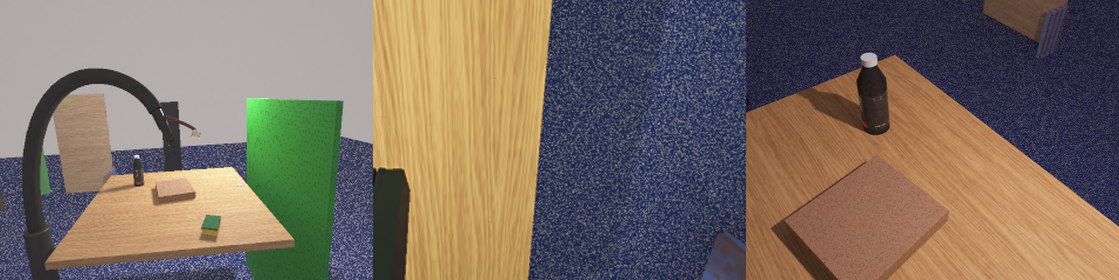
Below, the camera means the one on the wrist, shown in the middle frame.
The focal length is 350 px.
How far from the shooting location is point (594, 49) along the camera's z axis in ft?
4.434

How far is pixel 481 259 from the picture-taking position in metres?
0.466

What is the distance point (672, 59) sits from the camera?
1559 millimetres

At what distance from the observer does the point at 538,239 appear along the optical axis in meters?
1.652

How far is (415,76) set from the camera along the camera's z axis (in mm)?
322

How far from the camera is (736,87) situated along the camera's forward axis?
1834mm

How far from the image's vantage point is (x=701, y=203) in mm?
2133
